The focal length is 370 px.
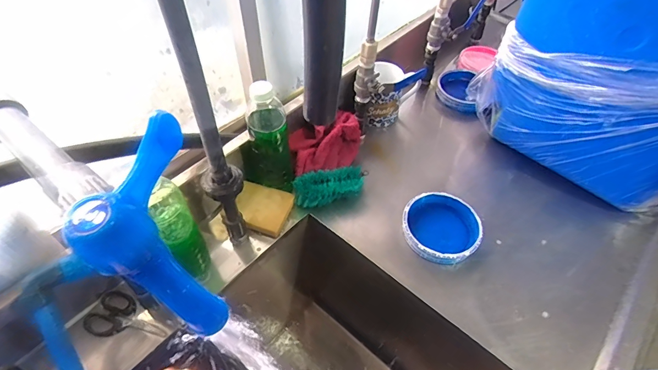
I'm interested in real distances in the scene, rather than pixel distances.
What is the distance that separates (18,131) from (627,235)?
2.639ft

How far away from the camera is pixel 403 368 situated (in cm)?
79.0

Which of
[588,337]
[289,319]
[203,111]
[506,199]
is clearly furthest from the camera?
[289,319]

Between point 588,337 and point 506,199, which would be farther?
point 506,199

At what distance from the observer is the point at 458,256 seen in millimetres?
557

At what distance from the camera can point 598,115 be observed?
560 millimetres

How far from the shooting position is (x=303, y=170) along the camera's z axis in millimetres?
642

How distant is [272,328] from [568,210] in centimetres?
65.1

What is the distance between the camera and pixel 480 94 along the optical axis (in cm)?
75.4

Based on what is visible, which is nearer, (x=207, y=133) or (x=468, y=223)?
(x=207, y=133)

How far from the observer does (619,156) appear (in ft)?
1.894

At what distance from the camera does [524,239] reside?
1.996 ft

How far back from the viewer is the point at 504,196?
26.18 inches

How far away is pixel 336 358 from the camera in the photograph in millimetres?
823

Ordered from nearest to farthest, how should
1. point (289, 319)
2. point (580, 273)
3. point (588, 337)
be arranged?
point (588, 337)
point (580, 273)
point (289, 319)

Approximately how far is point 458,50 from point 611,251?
0.660 meters

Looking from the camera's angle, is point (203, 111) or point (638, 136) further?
point (638, 136)

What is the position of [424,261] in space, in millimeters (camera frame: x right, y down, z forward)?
(149, 120, 579)

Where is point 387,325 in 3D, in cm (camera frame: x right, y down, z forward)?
(12.9, 31.1, 82.5)

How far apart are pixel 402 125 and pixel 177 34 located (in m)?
0.577

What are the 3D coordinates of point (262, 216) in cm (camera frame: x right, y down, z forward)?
(-10.6, 5.0, 58.9)

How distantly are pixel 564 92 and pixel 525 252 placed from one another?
258 mm

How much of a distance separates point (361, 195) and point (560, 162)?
0.354 metres
